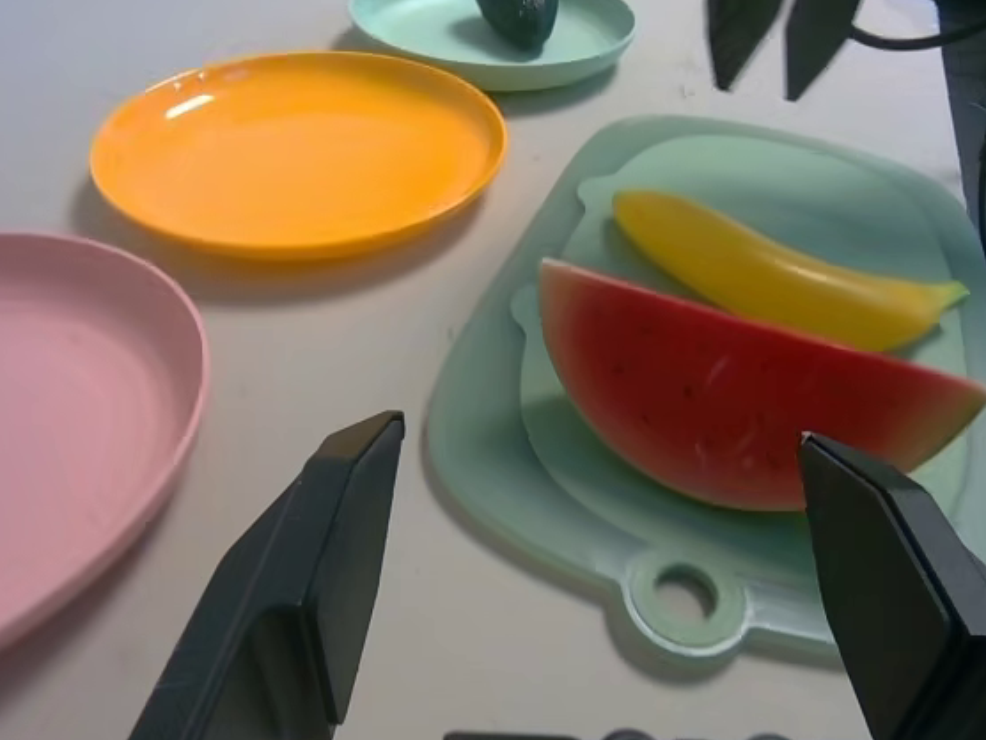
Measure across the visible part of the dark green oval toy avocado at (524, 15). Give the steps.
Real span ≈ 5.2 cm
Endpoints: (483, 15), (555, 15)
Span in pixels = 555 - 483 = 72 px
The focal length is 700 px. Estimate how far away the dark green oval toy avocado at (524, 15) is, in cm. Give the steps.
Depth = focal length × real span / span in pixels = 700 × 5.2 / 72 = 50.6 cm
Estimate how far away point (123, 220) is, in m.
0.330
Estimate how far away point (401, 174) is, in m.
0.366
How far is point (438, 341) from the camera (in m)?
0.287
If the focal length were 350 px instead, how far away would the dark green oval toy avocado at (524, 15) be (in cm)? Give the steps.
Depth = focal length × real span / span in pixels = 350 × 5.2 / 72 = 25.3 cm
